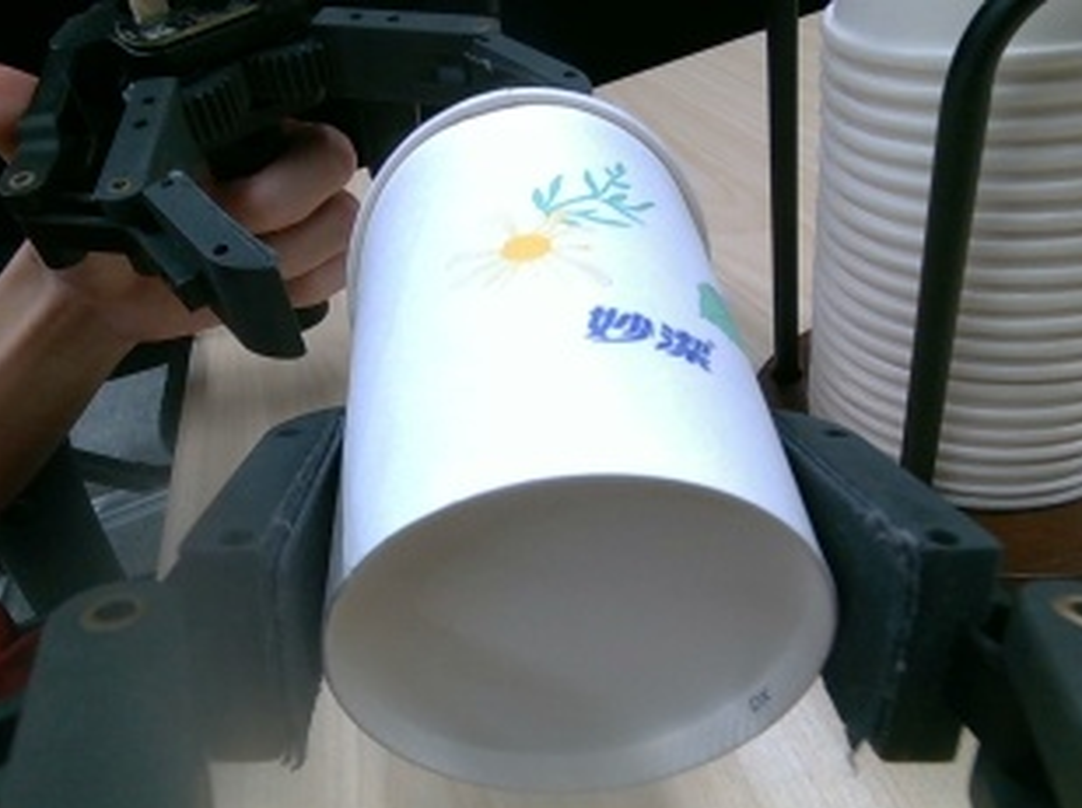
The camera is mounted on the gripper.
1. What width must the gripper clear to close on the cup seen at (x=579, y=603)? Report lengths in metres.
0.041 metres
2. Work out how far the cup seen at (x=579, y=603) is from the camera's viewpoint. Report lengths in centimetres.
6.6 centimetres
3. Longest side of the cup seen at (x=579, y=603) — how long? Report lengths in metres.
0.087 metres
